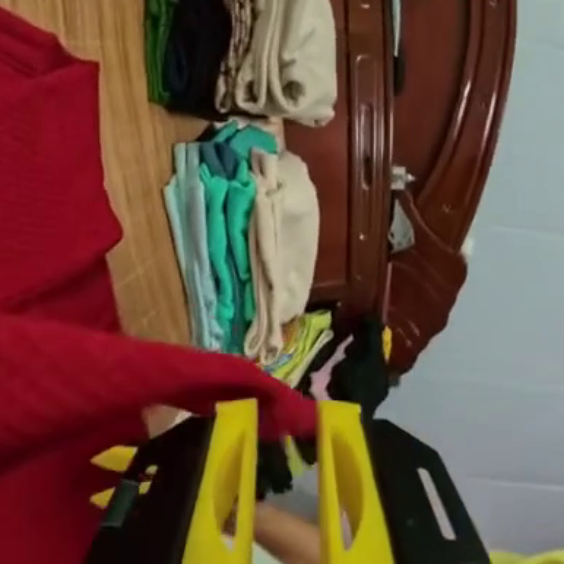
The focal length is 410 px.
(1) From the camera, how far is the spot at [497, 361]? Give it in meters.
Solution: approx. 1.228 m
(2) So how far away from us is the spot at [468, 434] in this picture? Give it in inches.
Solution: approx. 54.1 in
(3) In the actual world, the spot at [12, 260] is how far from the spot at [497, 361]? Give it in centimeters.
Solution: approx. 133.0 cm
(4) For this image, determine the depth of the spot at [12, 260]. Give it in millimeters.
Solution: approx. 300 mm
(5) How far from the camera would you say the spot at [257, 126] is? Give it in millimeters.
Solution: approx. 781 mm
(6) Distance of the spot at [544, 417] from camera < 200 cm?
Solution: yes
